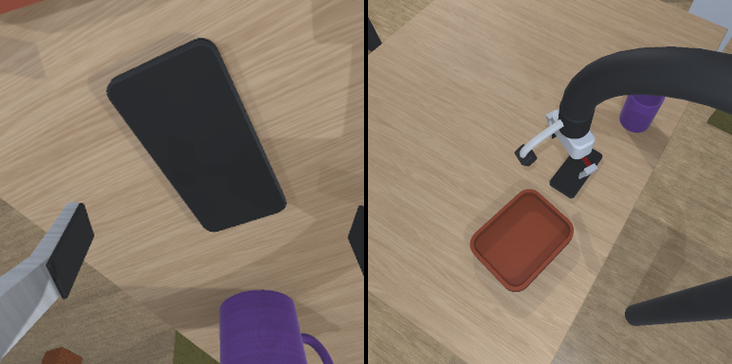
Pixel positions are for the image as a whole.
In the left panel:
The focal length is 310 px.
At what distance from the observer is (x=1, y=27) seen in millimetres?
171

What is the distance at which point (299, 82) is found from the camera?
0.569 ft

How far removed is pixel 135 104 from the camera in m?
0.185

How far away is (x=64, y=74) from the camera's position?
7.29 inches

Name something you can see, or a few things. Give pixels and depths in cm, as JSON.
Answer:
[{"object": "phone", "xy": [199, 135], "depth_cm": 19.6}]

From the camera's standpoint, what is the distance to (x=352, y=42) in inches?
6.07

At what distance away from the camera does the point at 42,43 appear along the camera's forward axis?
17.4 cm

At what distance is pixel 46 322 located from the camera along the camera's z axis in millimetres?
2352

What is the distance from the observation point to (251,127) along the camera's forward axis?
190 mm
